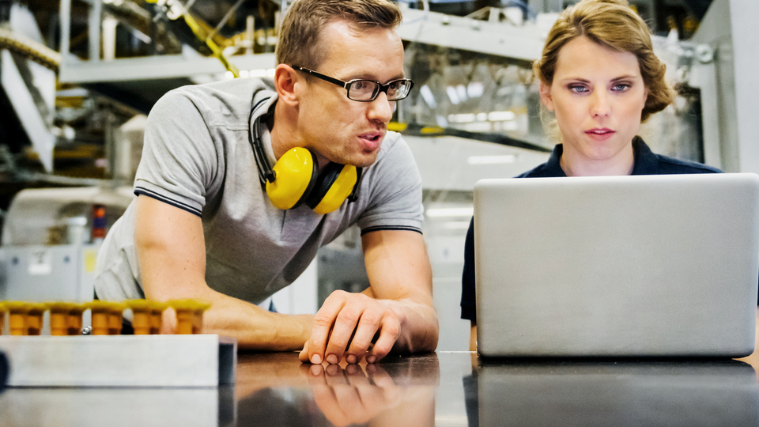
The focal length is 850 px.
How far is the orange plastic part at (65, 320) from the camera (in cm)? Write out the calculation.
Edges: (48, 309), (84, 309)
Real size: about 3.2 cm
Apparent size = 84 - 48 = 36 px
Distance from the camera = focal length * real size / apparent size = 850 * 3.2 / 36 = 75.6 cm
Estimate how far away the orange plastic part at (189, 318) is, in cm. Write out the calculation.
Edges: (168, 303), (210, 303)
Real size: about 3.7 cm
Apparent size = 210 - 168 = 42 px
Distance from the camera = focal length * real size / apparent size = 850 * 3.7 / 42 = 74.9 cm
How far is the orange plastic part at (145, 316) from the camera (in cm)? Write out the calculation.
Edges: (129, 306), (168, 306)
Real size: about 3.4 cm
Apparent size = 168 - 129 = 39 px
Distance from the camera = focal length * real size / apparent size = 850 * 3.4 / 39 = 74.1 cm
